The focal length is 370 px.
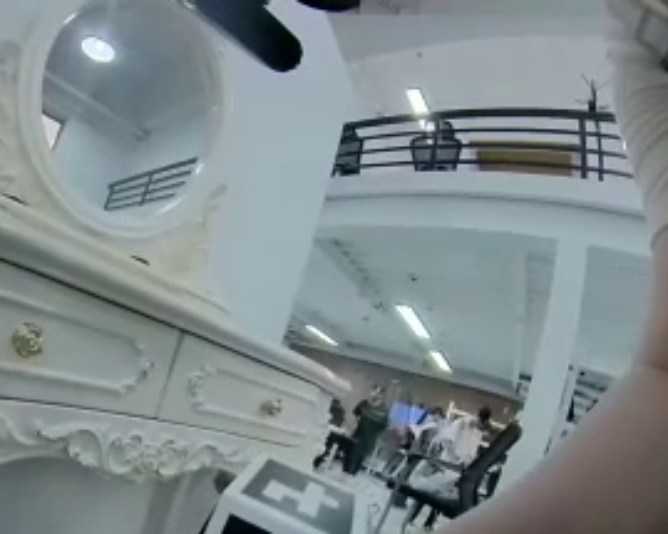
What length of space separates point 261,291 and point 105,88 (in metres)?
0.698

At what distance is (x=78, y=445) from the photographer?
0.292 meters

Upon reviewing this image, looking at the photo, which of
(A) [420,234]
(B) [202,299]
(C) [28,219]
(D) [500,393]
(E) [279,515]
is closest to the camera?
(E) [279,515]

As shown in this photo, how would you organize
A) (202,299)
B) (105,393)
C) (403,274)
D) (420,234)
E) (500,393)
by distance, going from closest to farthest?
(105,393)
(202,299)
(420,234)
(403,274)
(500,393)

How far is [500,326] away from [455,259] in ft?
5.325

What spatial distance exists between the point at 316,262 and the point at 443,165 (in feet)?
5.830

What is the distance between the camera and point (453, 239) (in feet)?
11.351

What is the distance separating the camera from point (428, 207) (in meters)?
3.343

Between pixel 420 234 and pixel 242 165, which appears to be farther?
pixel 420 234

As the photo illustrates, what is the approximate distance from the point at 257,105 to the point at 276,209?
311mm

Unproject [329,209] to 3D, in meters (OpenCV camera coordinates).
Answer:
(-0.038, -0.525, 3.752)

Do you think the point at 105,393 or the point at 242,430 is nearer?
the point at 105,393

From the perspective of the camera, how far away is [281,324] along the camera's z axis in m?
1.273

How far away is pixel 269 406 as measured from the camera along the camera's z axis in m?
0.571

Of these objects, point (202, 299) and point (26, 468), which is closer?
point (26, 468)

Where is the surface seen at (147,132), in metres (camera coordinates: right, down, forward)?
(-0.408, -0.346, 0.855)

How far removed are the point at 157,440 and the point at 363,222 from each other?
10.682 feet

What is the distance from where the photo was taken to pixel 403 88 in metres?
5.114

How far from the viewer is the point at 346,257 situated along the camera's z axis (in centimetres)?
463.8

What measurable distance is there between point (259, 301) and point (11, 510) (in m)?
0.903

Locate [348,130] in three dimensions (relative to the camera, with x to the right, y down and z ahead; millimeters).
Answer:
(199, -1415, 4259)

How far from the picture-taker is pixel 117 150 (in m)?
0.782

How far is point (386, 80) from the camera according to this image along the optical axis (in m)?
5.081
